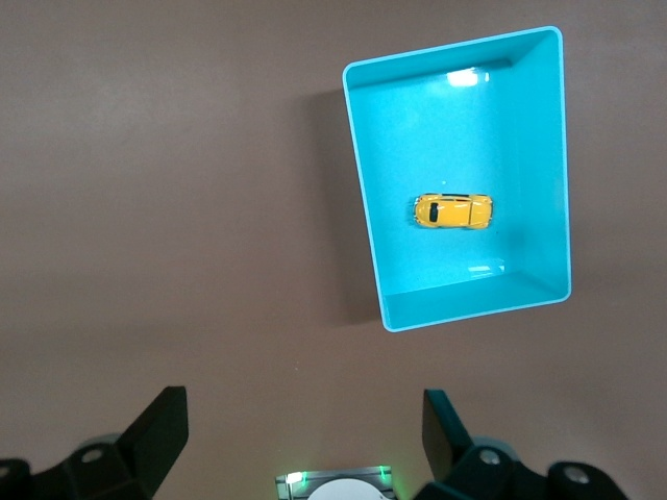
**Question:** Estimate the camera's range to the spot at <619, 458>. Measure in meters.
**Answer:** 0.697m.

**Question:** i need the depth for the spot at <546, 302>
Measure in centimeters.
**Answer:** 51.3cm.

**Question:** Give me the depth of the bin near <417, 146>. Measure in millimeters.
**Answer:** 559mm.

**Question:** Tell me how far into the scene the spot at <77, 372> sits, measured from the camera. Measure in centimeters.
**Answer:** 62.7cm.

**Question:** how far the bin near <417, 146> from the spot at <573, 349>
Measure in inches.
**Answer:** 16.3in.

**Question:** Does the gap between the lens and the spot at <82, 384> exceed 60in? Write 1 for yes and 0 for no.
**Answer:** 0

